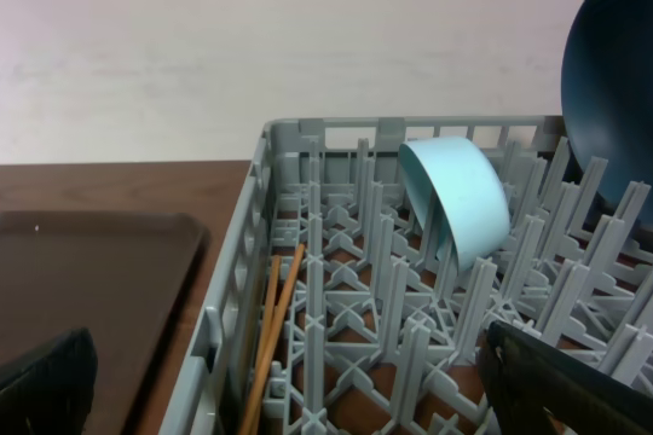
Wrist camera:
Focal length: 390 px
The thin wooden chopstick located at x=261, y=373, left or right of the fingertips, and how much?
Lining my fingers up with the thin wooden chopstick located at x=261, y=373 takes a sideways move of 1.3 centimeters to the left.

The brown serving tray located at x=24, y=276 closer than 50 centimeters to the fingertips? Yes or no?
Yes.

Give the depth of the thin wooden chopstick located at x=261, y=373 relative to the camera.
The photo places the thin wooden chopstick located at x=261, y=373 at a depth of 25.4 centimeters.

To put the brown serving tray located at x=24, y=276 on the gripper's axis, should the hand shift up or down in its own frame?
In the gripper frame, pointing straight at the brown serving tray located at x=24, y=276 requires the gripper to move down.

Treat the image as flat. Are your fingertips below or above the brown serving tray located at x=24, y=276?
The fingertips appear below the brown serving tray located at x=24, y=276 in the image.

